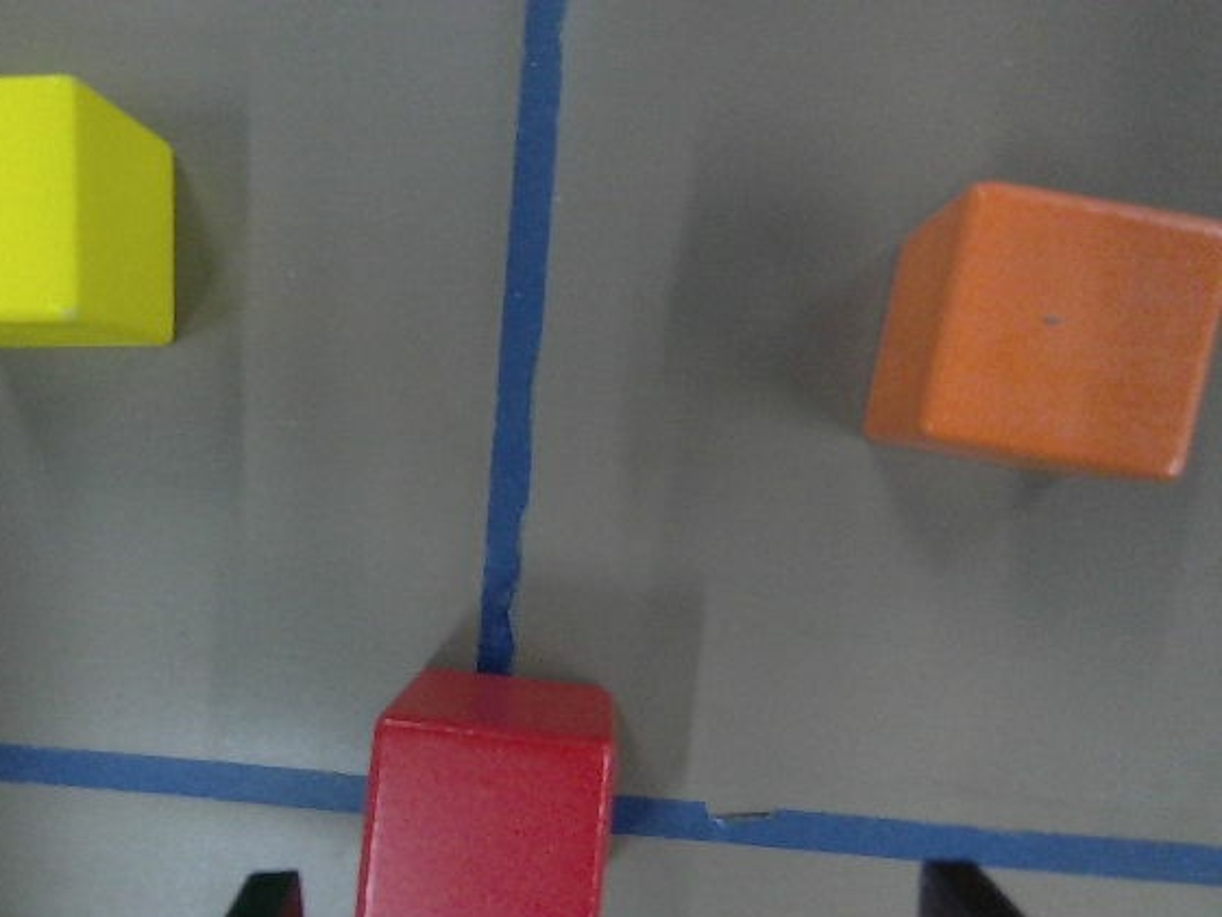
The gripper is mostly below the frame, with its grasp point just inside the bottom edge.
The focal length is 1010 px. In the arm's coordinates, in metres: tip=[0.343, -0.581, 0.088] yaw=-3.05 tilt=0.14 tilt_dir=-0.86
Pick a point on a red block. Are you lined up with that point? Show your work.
Red block: pixel (486, 846)
Spot straight below the gripper: (607, 812)
Error right in the image: about -0.024 m
Error up in the image: about -0.007 m
Image right, in the arm's axes = (cos(yaw), sin(yaw)) = (cos(-3.05), sin(-3.05)) = (-0.996, -0.091)
Image up, in the arm's axes = (-sin(yaw), cos(yaw)) = (0.091, -0.996)
Move = error right * image right + error up * image up = -0.024 * (-0.996, -0.091) + (-0.007) * (0.091, -0.996) = (0.023, 0.009) m
New position = tip + move = (0.343, -0.581) + (0.023, 0.009) = (0.366, -0.572) m
Length of the move = sqrt(0.023^2 + 0.009^2) = 0.025 m
Lined up (within 0.02 m)? 0.025 >= 0.02, so no
